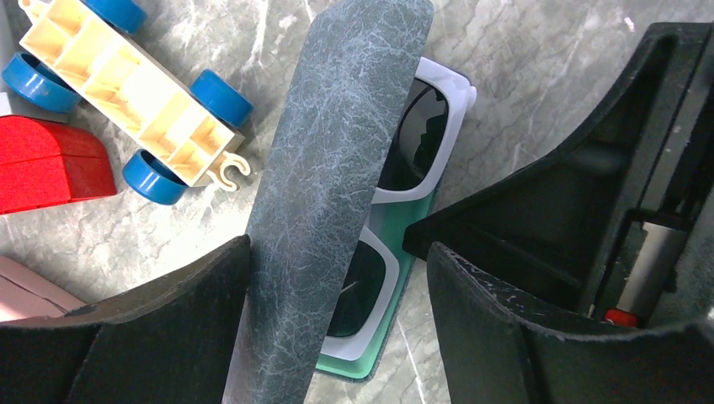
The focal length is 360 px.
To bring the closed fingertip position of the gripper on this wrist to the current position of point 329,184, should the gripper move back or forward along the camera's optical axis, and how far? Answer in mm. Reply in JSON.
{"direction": "back", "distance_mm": 41}

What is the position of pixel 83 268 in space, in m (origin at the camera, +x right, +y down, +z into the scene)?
(-0.144, 0.034, 0.190)

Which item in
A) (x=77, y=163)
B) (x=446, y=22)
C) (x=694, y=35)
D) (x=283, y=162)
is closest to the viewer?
(x=694, y=35)

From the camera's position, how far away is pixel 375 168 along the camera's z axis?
111 millimetres

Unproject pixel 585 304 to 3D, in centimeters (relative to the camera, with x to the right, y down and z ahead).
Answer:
(7.3, 3.2, 11.4)

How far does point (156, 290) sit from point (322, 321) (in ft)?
0.16

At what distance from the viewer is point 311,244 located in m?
0.11

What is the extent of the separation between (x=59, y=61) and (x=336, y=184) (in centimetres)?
14.3

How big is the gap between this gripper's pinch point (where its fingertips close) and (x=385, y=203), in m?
0.04

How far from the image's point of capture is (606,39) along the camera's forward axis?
18.6cm

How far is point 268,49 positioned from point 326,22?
57 millimetres

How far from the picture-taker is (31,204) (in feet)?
0.51

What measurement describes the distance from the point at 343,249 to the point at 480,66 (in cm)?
13.1

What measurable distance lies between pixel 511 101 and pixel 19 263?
0.27 meters

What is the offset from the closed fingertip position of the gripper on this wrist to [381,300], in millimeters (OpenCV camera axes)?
(18, 26, 15)

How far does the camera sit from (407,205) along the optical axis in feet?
0.59

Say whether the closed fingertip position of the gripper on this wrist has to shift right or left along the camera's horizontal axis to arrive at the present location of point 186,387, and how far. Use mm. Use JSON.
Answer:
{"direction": "left", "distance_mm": 36}

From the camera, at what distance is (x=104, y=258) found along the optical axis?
0.19 meters

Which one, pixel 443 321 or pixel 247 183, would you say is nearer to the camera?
pixel 443 321

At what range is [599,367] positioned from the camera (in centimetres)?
4.8

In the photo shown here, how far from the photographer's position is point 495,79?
0.19 m

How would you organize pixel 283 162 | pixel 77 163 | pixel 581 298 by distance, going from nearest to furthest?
pixel 581 298 → pixel 283 162 → pixel 77 163

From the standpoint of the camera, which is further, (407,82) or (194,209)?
(194,209)

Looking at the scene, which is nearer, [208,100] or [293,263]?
[293,263]

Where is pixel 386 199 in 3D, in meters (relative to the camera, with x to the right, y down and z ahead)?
(0.014, -0.002, 0.162)

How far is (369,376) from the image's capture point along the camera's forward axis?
0.19 meters

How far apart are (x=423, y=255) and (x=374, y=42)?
98mm
